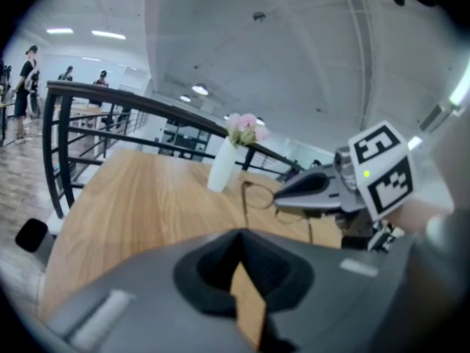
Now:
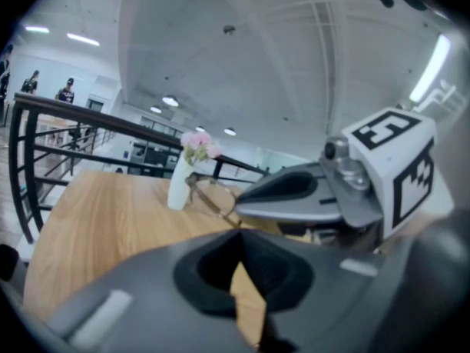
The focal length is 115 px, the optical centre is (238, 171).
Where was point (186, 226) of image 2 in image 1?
[227, 208]
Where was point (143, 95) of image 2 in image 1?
[172, 85]
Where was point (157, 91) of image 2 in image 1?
[186, 81]
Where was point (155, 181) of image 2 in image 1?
[193, 163]
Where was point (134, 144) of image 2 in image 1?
[164, 132]
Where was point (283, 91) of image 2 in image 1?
[317, 80]
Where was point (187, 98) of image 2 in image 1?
[217, 86]
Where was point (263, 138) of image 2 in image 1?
[293, 129]
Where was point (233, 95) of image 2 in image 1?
[264, 84]
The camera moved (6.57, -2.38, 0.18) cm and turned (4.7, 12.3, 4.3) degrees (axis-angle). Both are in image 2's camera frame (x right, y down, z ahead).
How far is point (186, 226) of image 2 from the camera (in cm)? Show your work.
Same point in image 1: (227, 208)
Lens distortion: too large to triangulate
Estimated depth ~ 32.4 cm
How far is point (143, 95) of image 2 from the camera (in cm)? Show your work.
Same point in image 1: (172, 85)
Lens distortion: too large to triangulate
Estimated depth ~ 378.2 cm
